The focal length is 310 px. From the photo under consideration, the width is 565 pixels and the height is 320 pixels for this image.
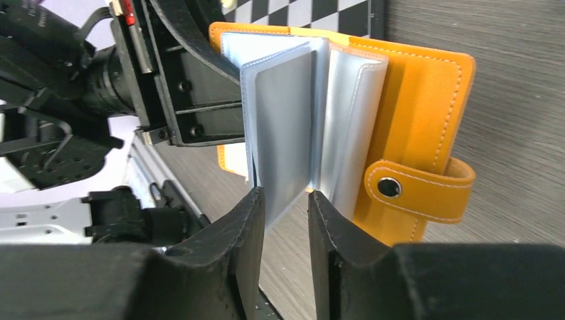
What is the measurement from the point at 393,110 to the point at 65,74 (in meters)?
0.227

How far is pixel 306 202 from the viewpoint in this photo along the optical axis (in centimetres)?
34.6

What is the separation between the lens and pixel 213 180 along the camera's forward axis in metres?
0.481

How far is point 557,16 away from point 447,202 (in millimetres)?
189

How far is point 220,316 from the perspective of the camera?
0.063 meters

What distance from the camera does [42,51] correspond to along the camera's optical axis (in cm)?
20.9

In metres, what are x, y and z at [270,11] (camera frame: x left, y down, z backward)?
(0.015, -0.187, -0.389)

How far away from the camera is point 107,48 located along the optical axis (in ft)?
0.774

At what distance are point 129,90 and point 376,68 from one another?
17.8 centimetres

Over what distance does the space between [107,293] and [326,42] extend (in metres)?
0.139

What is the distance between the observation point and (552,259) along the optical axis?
32 mm

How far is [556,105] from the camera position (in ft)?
0.655

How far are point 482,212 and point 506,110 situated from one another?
7.7cm

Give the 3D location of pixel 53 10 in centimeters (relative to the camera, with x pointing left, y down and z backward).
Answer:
(38.0, -24.8, -51.9)

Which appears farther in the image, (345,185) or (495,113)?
(495,113)

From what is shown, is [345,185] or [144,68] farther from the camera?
[144,68]

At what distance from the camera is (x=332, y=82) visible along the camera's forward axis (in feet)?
0.462

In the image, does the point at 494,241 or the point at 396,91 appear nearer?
the point at 396,91

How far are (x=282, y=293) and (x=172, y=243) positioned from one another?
0.209 m

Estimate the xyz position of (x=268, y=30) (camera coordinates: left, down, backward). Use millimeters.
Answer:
(8, -75, -178)

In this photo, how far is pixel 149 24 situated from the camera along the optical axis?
18.4 centimetres

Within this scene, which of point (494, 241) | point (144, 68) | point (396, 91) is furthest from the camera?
point (494, 241)

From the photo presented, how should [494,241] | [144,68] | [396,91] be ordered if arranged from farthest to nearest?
1. [494,241]
2. [144,68]
3. [396,91]
